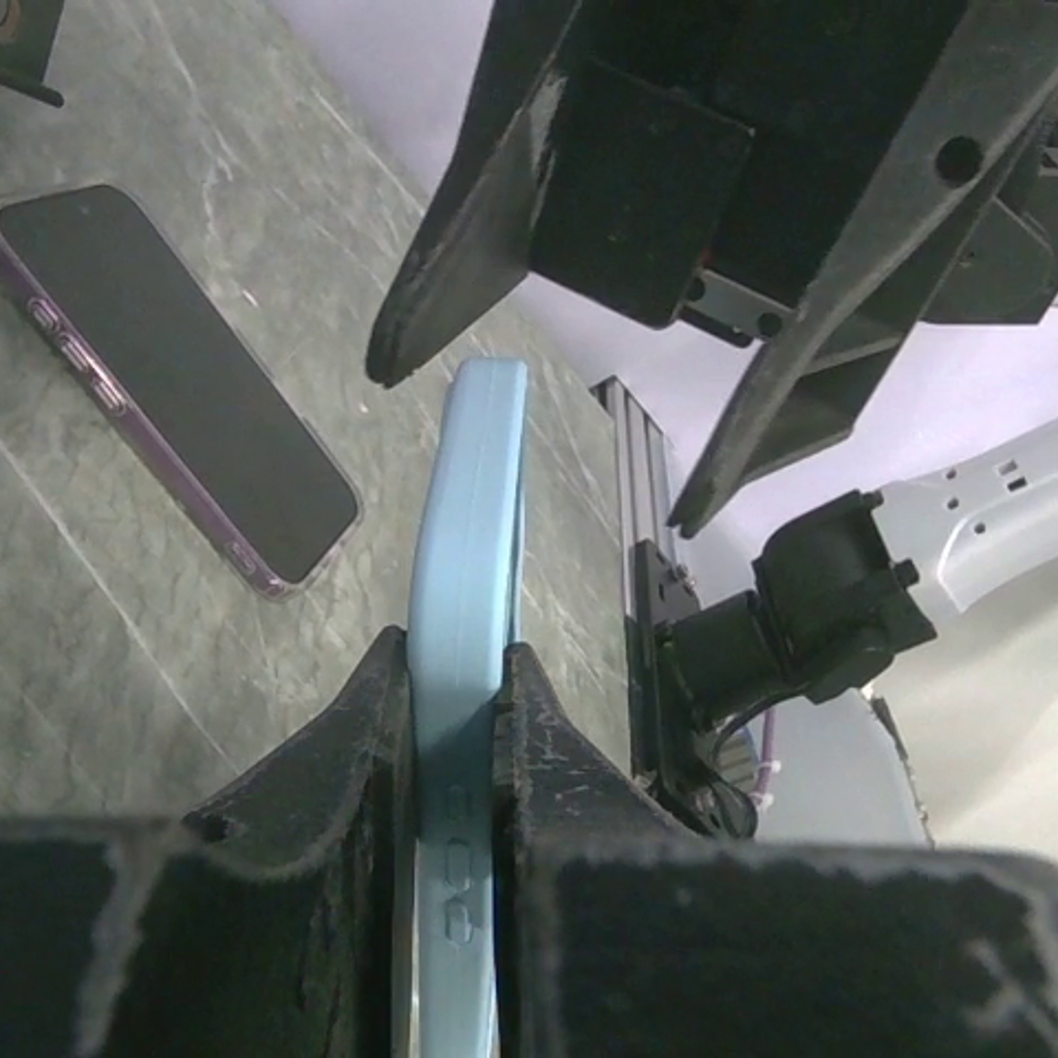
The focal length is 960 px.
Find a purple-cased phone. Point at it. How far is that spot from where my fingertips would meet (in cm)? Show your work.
Where the fingertips would meet: at (465, 647), depth ≈ 14.9 cm
Purple-cased phone: at (168, 386), depth ≈ 30.6 cm
Forward = object depth − fingertip depth = 30.6 − 14.9 = 15.7 cm
Right of the fingertips ≈ -10.2 cm
Down from the fingertips ≈ -6.5 cm
Distance = √(forward² + right² + down²) = √(15.7² + (-10.2)² + (-6.5)²) = 19.8 cm
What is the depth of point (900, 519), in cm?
47.6
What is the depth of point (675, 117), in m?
0.19
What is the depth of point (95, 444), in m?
0.28
